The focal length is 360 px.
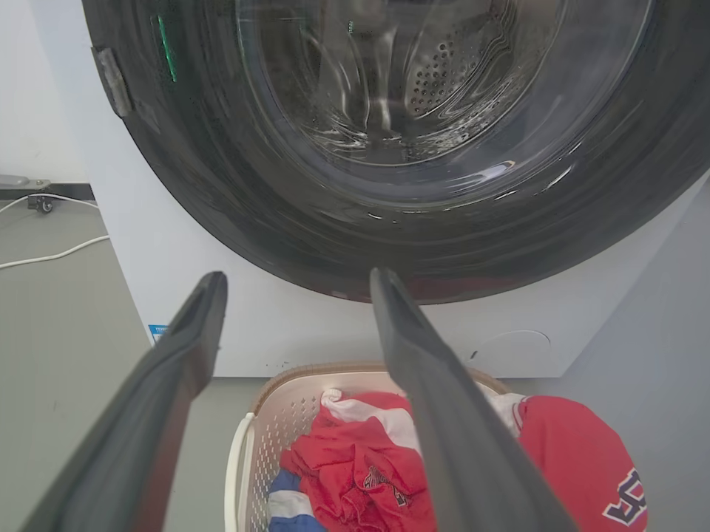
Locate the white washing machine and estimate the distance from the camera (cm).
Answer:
[289,333], 46.8 cm

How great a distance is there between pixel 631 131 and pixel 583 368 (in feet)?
1.571

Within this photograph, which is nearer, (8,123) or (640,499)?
(640,499)

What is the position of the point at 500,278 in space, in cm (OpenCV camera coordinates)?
(14.0, 1.2, 36.8)

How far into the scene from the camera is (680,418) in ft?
1.935

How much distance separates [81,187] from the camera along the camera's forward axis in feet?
2.984

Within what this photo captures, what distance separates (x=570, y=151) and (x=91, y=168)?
42.8 cm

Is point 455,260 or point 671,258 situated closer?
point 455,260

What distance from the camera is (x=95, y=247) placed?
0.783m

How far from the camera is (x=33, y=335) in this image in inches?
22.87

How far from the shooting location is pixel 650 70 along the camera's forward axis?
0.281 m

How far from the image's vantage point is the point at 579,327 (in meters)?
0.515

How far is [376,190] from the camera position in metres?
0.367

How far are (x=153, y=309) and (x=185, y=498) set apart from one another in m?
0.236

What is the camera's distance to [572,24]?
30.9cm

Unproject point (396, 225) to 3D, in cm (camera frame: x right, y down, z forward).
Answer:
(3.8, -3.8, 34.7)

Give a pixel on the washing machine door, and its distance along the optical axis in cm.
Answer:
[437,221], 34.9 cm

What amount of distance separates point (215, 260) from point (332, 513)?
28.3 centimetres

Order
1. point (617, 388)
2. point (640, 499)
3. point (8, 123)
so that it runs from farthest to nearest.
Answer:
point (8, 123) → point (617, 388) → point (640, 499)
